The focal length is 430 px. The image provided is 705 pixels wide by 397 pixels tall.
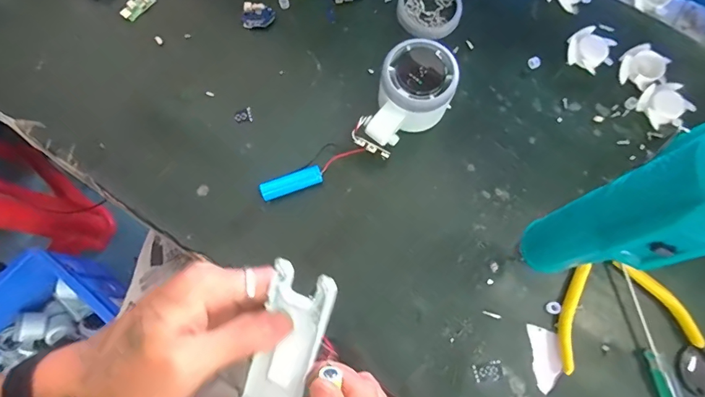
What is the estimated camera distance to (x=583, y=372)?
32.2cm

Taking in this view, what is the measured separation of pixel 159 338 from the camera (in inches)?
9.94

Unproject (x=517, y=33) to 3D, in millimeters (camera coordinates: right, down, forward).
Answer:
(152, -153, 402)

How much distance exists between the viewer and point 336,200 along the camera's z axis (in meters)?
0.36

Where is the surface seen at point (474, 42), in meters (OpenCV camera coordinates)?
(0.111, -0.143, 0.398)

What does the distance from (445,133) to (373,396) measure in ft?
0.71

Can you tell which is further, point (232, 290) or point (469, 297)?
point (469, 297)

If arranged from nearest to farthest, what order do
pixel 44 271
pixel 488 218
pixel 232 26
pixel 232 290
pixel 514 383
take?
pixel 232 290 < pixel 514 383 < pixel 488 218 < pixel 232 26 < pixel 44 271

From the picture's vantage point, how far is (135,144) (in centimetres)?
36.8

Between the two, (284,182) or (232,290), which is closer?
(232,290)

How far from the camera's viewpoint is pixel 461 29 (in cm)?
40.0

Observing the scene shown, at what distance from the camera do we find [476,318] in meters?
0.33

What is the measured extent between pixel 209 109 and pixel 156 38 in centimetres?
8.6

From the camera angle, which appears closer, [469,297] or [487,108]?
[469,297]

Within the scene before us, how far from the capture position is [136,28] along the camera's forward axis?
0.40 meters

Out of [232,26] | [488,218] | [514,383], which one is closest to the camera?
[514,383]

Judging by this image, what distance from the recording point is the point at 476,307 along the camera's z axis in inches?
13.18

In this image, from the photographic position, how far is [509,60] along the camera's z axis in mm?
393

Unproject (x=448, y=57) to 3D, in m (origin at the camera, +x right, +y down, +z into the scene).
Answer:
(0.074, -0.109, 0.335)

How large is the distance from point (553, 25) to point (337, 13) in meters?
0.20

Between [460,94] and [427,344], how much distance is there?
8.43 inches

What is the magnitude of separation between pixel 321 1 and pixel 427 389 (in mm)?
347

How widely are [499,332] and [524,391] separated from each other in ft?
0.14
